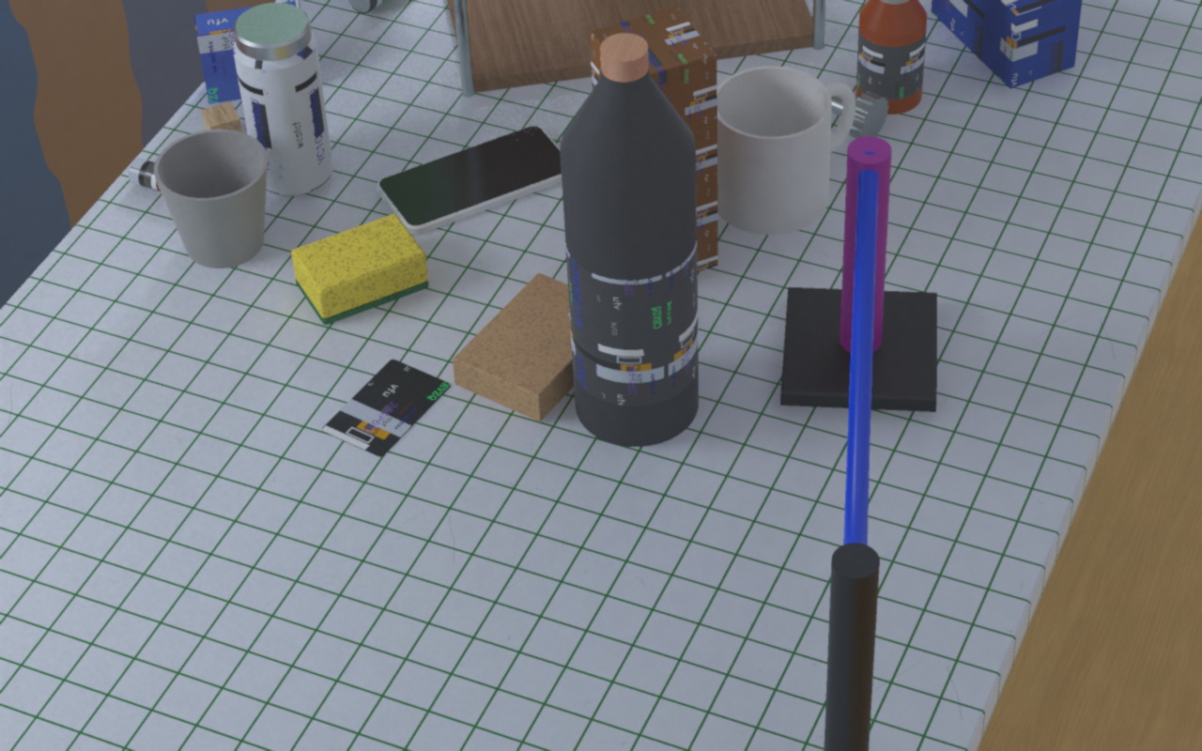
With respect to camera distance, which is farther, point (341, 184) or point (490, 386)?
point (341, 184)

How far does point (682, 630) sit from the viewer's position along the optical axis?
5.422 ft

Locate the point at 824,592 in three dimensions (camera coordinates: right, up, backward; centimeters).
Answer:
(14.7, -14.3, -167.2)

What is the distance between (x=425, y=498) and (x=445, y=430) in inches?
2.62

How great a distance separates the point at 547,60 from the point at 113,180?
669mm

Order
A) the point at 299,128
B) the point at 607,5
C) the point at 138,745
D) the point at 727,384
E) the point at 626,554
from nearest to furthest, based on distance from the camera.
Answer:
the point at 138,745 < the point at 626,554 < the point at 727,384 < the point at 299,128 < the point at 607,5

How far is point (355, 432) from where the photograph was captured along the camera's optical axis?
179.5cm

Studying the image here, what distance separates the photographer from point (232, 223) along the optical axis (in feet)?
6.21

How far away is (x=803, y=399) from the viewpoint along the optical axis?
5.879ft

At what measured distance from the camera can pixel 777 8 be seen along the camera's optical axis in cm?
212.6

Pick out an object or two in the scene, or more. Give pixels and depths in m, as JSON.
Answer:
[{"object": "sponge", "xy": [360, 268], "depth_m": 1.872}, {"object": "jar", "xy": [284, 96], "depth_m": 1.916}]

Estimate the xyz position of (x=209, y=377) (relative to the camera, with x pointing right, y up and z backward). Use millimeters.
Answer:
(-283, -2, -1843)

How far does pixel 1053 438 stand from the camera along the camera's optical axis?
1.77 m

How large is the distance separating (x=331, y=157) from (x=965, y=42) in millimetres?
532

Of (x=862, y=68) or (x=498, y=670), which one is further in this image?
(x=862, y=68)

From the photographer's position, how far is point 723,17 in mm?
2120

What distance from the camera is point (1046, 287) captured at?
188.1 centimetres

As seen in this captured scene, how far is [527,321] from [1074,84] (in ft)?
1.73
